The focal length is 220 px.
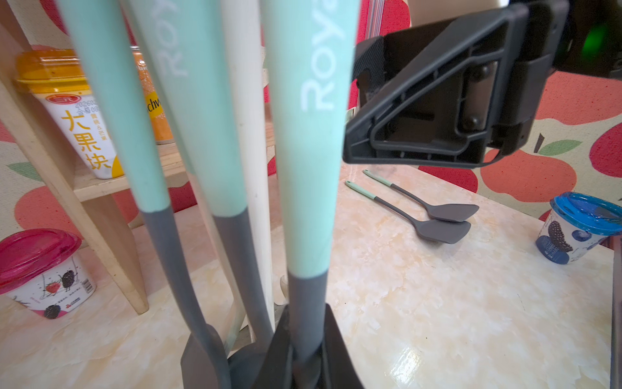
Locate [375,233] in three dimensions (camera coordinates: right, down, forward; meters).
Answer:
(0.151, 0.090, 0.477)

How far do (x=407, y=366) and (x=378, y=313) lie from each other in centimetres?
6.9

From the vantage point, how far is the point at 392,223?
0.50m

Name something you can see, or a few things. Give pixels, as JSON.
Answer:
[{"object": "mint-handled spatula", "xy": [308, 168]}]

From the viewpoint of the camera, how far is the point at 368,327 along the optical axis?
32.8 centimetres

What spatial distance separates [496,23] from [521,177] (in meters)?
0.71

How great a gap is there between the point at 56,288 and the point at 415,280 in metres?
0.56

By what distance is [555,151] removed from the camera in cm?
52.1

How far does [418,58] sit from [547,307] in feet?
1.64

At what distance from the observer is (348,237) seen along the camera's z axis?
47.0 cm

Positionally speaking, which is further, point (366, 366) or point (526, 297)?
point (526, 297)

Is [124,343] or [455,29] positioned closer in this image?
[455,29]

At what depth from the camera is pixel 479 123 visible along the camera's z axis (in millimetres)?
95

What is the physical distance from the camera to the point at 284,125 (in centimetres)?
4.0

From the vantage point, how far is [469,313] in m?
0.35

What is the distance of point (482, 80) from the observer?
90 mm

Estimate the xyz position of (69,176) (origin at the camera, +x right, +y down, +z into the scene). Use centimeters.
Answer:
(-25.3, -1.4, 23.1)

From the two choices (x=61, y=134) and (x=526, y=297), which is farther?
(x=526, y=297)
